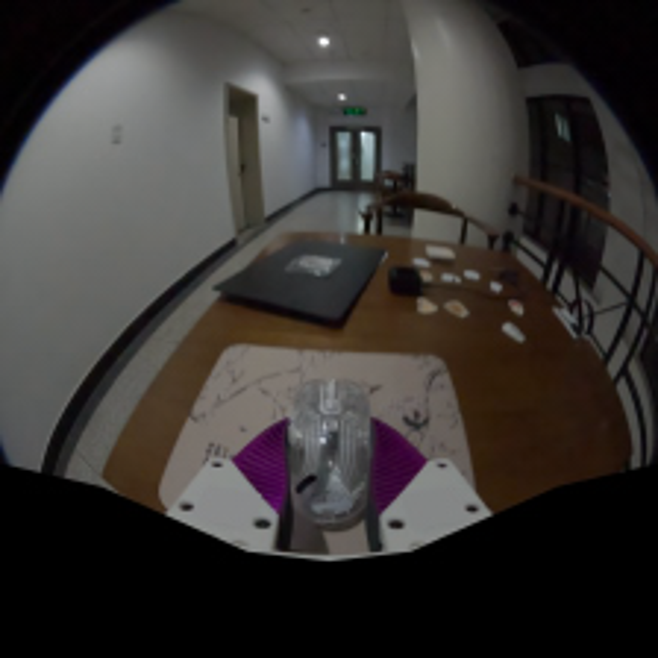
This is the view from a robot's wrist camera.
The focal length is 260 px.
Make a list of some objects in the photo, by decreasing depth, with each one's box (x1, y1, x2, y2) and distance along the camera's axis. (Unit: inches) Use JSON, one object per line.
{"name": "wooden chair", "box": [361, 191, 499, 250], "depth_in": 46.7}
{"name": "small white object", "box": [426, 247, 455, 261], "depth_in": 20.7}
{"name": "black laptop", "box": [214, 241, 385, 326], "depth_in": 16.6}
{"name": "black power adapter", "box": [388, 267, 423, 297], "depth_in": 15.4}
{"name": "small white object", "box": [417, 297, 438, 314], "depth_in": 14.7}
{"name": "small white object", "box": [502, 323, 526, 344], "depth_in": 12.8}
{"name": "beige mouse pad", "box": [159, 344, 476, 508], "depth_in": 9.8}
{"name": "small white object", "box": [167, 458, 279, 552], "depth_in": 2.7}
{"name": "small white object", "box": [379, 458, 491, 552], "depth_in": 2.7}

